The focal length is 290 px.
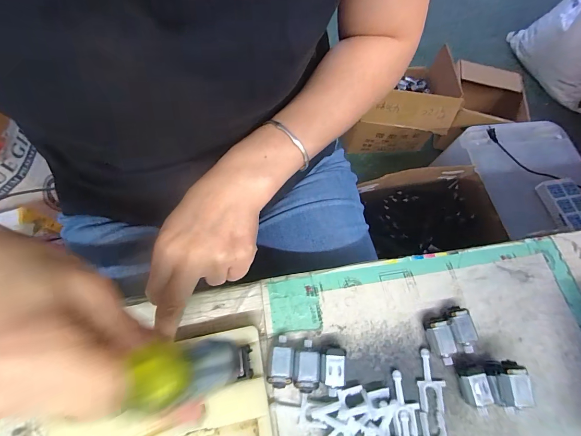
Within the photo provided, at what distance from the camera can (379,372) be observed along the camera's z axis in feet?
0.758

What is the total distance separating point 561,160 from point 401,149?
470mm

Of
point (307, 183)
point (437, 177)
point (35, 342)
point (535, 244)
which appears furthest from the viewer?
point (437, 177)

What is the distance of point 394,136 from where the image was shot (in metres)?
1.024

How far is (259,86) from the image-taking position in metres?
0.195

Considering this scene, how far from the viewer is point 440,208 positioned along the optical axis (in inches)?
26.95

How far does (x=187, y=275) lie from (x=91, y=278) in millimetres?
67

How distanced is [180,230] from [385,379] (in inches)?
7.49

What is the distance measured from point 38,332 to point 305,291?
0.176 metres

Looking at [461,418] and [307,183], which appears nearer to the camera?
[461,418]

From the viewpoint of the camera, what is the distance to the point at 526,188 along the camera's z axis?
786mm

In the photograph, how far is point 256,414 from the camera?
201 millimetres

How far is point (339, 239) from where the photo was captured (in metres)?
0.313

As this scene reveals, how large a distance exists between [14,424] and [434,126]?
1.082 meters

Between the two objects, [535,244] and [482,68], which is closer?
[535,244]

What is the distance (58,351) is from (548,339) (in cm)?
33.2

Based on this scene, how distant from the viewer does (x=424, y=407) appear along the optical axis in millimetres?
220

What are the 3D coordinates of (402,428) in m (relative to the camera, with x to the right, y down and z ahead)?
(0.080, 0.150, 0.214)

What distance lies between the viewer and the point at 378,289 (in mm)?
254

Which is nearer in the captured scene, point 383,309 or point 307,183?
point 383,309

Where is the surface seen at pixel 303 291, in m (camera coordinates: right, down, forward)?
(0.011, 0.062, 0.252)

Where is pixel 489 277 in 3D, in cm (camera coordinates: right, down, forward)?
(17.9, 5.3, 26.1)

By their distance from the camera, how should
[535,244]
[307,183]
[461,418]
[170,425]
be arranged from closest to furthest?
[170,425], [461,418], [535,244], [307,183]
